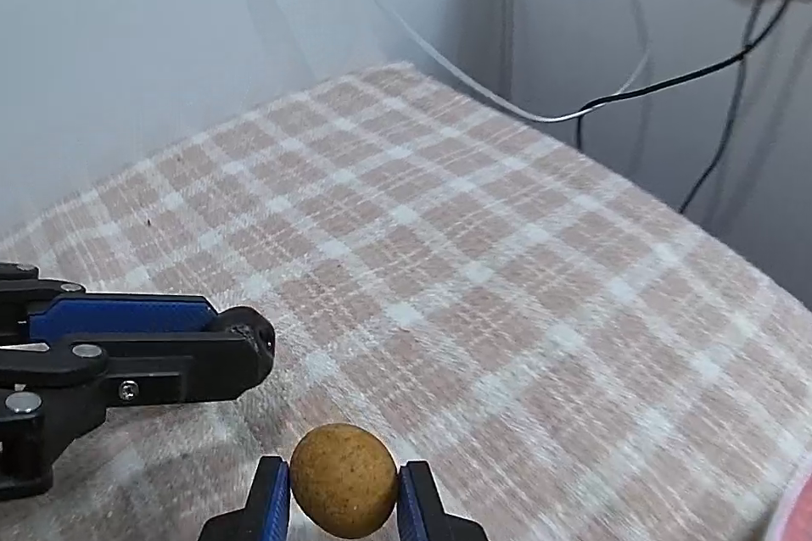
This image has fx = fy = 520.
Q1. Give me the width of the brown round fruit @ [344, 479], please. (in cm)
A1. 2.6

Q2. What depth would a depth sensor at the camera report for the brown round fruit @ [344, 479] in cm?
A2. 11.2

